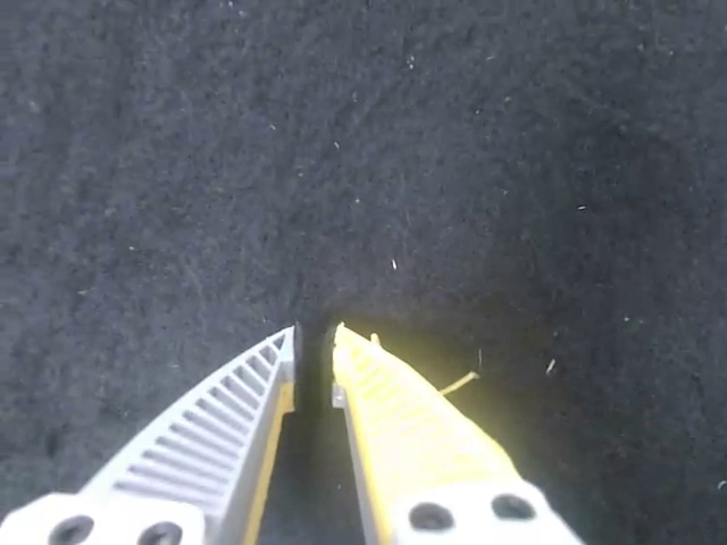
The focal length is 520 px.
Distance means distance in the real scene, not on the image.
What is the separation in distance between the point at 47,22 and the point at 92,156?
0.035 meters

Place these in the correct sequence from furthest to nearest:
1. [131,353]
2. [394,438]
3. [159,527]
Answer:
[131,353], [394,438], [159,527]

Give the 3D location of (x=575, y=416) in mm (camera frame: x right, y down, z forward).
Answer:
(60, 40, 138)

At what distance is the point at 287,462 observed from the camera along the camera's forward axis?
0.421ft

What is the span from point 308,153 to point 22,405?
0.091m

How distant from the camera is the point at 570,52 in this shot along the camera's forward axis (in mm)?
140

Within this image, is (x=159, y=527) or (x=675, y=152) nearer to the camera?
(x=159, y=527)

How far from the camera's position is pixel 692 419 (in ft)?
0.463

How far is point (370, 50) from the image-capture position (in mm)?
134

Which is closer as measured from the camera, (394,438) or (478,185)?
(394,438)

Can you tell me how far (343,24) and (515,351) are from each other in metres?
0.096

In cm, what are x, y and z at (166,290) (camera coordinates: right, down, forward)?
(-4.5, 0.6, 12.7)

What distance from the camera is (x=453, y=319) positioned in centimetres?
13.4

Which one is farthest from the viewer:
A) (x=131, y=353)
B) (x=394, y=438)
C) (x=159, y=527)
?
(x=131, y=353)

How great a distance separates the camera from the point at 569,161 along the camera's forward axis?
0.457 feet

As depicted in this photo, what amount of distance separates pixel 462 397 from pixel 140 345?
0.269 feet

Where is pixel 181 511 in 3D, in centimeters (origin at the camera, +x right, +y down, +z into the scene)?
(-2.2, 3.3, 6.9)

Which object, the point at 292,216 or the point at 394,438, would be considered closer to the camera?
the point at 394,438

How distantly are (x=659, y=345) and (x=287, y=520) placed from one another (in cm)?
10.8

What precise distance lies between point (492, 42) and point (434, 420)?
0.101 meters

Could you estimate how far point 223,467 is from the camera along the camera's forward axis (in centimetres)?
8.2

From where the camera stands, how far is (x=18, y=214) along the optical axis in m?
0.124

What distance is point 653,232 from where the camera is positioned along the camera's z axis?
0.141 metres
